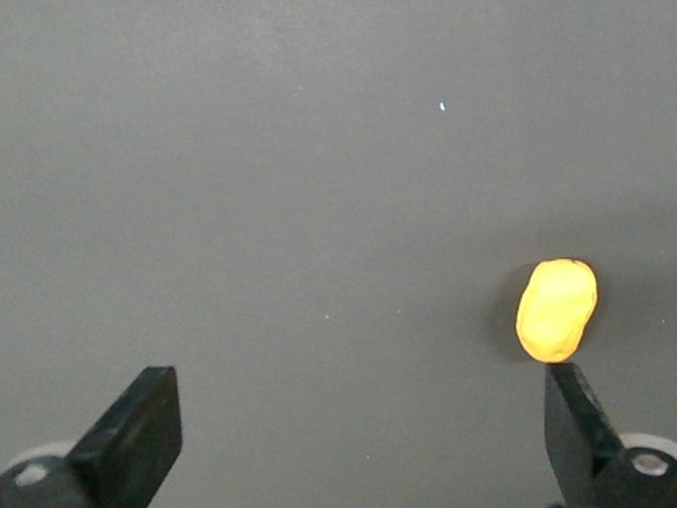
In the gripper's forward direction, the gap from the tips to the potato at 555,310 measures 36.2 centimetres.
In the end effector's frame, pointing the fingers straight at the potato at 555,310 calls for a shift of 13.8 centimetres right and 9.0 centimetres down.
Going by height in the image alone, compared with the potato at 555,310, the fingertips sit lower.
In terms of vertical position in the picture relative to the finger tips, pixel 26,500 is further down.
